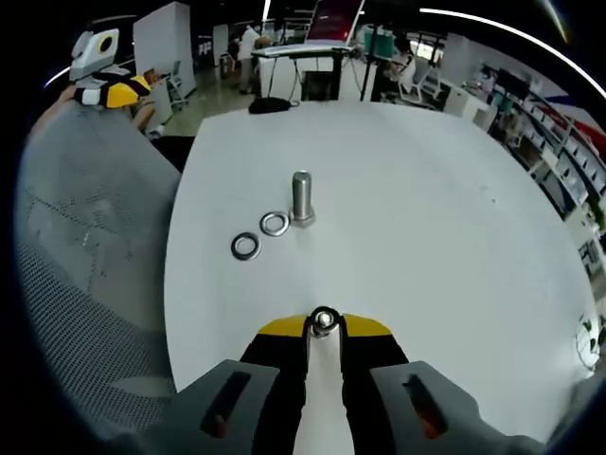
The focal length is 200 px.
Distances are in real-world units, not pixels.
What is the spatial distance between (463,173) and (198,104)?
4.088 meters

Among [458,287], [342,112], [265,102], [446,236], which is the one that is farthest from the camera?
[342,112]

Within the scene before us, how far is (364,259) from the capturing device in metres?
0.216

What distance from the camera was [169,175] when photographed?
10.60 inches

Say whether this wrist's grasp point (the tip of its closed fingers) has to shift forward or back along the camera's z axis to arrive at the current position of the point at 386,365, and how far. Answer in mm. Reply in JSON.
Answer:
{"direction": "back", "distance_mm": 69}

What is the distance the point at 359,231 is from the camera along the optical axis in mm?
238

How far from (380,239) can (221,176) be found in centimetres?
25.3

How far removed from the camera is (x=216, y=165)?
11.97 inches

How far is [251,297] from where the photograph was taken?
0.596 ft

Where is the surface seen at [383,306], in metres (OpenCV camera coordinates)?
(0.066, 0.080, 0.184)

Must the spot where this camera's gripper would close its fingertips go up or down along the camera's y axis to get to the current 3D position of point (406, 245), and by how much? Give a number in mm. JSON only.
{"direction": "up", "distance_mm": 33}

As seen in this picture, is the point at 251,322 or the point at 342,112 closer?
the point at 251,322

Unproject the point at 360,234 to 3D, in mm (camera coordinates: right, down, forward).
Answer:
(50, 9, 235)

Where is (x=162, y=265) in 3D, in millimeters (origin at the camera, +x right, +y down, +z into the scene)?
(-205, 51, 201)

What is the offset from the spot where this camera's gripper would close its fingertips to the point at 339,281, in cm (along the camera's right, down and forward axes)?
(1.1, 0.0, 7.1)

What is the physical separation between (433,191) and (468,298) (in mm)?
185

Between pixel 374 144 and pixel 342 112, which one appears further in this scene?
pixel 342 112

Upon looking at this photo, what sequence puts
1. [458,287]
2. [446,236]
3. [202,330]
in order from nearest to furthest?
[202,330], [458,287], [446,236]

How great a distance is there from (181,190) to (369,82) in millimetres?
2347

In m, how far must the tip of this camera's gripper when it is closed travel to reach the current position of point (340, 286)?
0.068

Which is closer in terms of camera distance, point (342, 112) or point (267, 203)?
point (267, 203)

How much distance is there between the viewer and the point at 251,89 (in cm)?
298.0

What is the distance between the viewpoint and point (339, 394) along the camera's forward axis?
0.130 metres

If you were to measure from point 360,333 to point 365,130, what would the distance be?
1.416 feet

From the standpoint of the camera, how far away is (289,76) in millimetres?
1519

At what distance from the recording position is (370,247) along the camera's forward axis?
22.5 centimetres

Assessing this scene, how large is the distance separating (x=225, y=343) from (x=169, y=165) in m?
0.306
